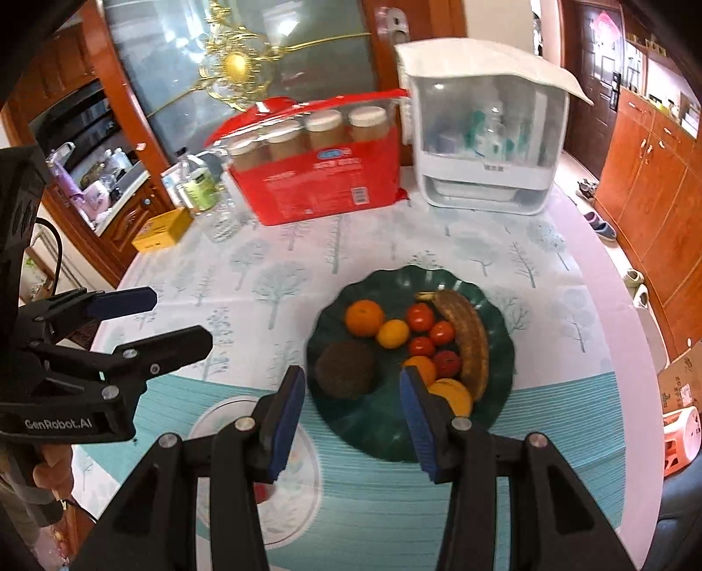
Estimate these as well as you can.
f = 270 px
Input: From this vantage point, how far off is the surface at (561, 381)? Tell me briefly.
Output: Approximately 248mm.
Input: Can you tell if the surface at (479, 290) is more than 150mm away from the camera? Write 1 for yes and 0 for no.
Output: 1
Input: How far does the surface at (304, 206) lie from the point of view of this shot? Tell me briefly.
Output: I'd estimate 465mm.
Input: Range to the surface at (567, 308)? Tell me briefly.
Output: 296mm or so.
